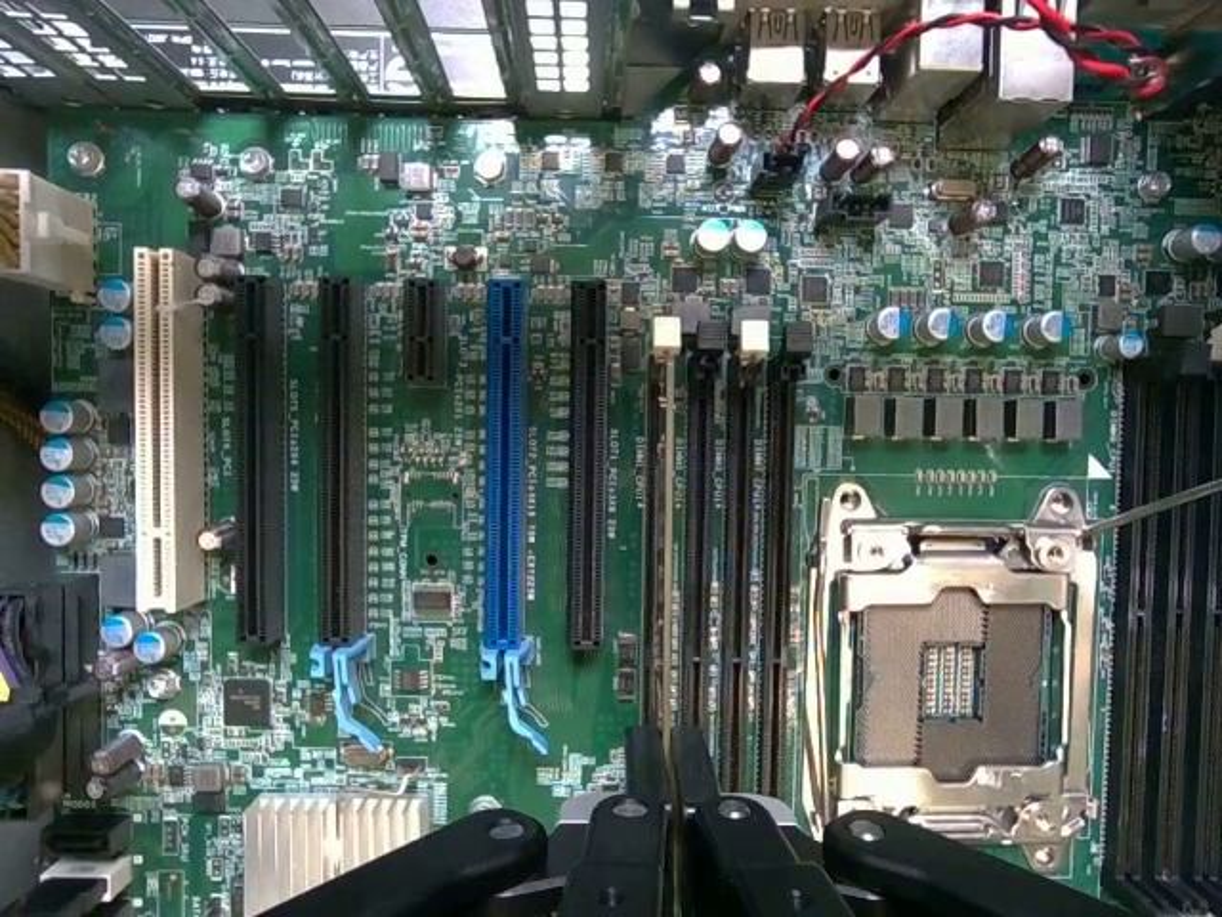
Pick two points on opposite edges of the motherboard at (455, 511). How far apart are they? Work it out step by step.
True span ≈ 27.5 cm
Opposite edges: (48, 515), (1115, 505)
Apparent span = √((1115 − 48)² + (515 − 505)²) = 1067 px
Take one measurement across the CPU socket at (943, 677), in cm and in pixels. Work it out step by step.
True span ≈ 7.8 cm
Opposite edges: (805, 676), (1094, 679)
Apparent span = √((1094 − 805)² + (679 − 676)²) = 289 px
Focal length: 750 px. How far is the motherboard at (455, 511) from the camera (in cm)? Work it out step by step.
Distance from the camera = focal length × true span / apparent span = 750 × 27.5 / 1067 = 19.3 cm
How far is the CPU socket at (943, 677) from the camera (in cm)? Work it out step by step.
Distance from the camera = focal length × true span / apparent span = 750 × 7.8 / 289 = 20.2 cm
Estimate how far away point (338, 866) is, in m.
0.191
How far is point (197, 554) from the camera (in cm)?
18.8
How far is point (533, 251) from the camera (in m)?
0.193
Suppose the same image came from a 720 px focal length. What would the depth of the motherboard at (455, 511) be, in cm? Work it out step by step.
Distance from the camera = focal length × true span / apparent span = 720 × 27.5 / 1067 = 18.6 cm
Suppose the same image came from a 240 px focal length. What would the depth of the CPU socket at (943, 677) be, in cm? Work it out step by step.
Distance from the camera = focal length × true span / apparent span = 240 × 7.8 / 289 = 6.5 cm
